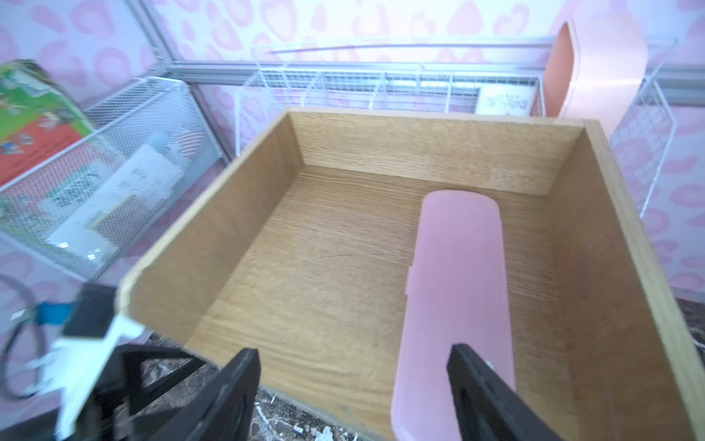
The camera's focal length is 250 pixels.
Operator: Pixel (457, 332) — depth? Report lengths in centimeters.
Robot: 18.4 centimeters
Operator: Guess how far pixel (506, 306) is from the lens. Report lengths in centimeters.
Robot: 19.0 centimeters
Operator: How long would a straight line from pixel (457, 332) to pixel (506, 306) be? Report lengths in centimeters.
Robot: 4.4 centimeters
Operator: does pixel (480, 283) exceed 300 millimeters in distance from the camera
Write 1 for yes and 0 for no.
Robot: 0
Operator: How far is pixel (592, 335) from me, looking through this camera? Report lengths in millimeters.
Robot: 162 millimeters
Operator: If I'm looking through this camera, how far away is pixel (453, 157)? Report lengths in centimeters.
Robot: 27.7 centimeters
